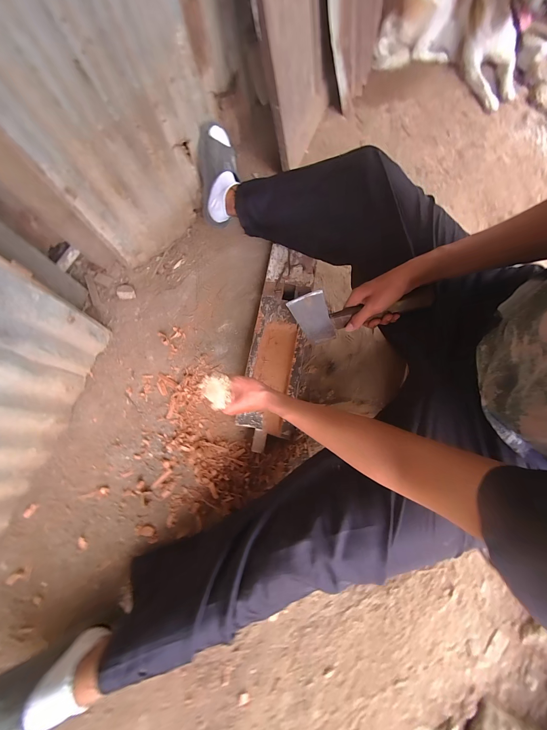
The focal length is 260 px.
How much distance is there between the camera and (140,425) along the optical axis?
2.216 ft

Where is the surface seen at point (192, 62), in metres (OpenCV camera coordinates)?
(-0.206, -0.765, 0.663)

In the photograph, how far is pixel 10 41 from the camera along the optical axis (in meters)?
0.40

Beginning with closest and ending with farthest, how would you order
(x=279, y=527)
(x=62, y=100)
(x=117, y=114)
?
(x=279, y=527)
(x=62, y=100)
(x=117, y=114)

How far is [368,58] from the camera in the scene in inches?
41.57

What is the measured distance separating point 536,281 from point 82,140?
2.724ft

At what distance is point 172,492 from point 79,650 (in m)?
0.28

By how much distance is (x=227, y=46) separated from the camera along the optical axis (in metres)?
0.75

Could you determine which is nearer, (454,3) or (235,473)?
(235,473)

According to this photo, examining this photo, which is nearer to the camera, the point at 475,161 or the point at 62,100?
the point at 62,100

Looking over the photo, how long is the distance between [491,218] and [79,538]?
55.79 inches

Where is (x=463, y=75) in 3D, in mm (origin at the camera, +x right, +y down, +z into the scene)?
(776, -1180, 1069)

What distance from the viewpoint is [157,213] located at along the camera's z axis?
0.77 meters

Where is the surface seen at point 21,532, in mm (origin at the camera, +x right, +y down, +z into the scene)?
(-559, 372, 580)

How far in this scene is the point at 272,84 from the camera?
0.75 m

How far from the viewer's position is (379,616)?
1.724ft

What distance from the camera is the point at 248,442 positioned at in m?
0.66

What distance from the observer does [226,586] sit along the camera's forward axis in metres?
0.41

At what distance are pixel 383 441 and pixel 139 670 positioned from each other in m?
0.52

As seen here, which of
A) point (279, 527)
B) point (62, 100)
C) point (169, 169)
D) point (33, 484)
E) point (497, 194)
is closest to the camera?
point (279, 527)

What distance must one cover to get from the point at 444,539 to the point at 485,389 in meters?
0.21

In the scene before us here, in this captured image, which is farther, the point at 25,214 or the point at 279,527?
the point at 25,214

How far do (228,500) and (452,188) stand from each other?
3.862ft
